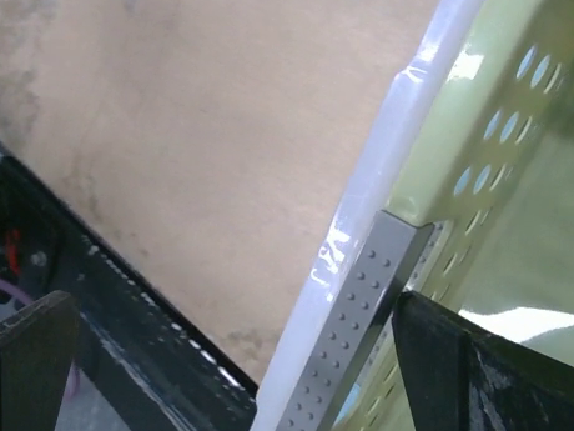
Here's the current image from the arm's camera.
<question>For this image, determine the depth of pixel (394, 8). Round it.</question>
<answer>Close to 29 cm.</answer>
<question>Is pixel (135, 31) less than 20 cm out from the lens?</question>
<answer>no</answer>
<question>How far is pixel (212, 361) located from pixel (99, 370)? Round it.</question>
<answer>Best guess: 13 cm.</answer>
